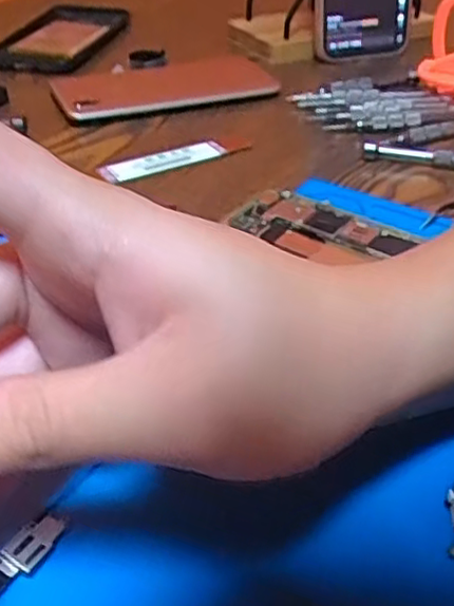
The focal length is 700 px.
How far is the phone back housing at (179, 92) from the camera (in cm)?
50.6
